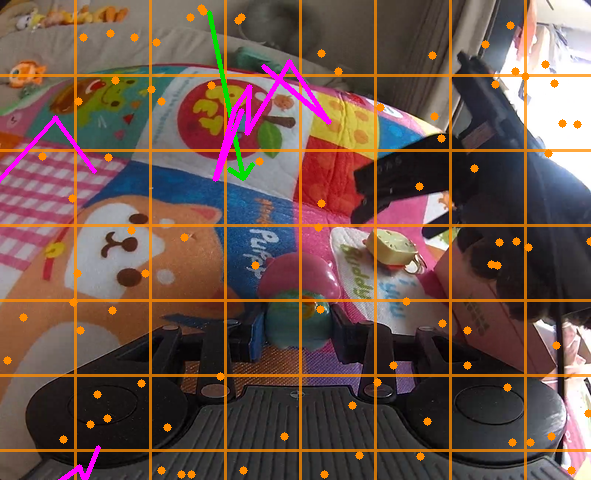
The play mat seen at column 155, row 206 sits 8.5 inches from the camera.
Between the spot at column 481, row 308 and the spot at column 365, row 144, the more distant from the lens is the spot at column 365, row 144.
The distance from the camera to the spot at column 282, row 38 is 32.9 inches.
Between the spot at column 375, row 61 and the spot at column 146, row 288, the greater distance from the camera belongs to the spot at column 375, row 61.
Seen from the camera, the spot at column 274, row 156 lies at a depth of 12.6 inches.
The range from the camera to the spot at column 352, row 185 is 13.7 inches.
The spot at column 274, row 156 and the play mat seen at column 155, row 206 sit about 6.2 inches from each other.
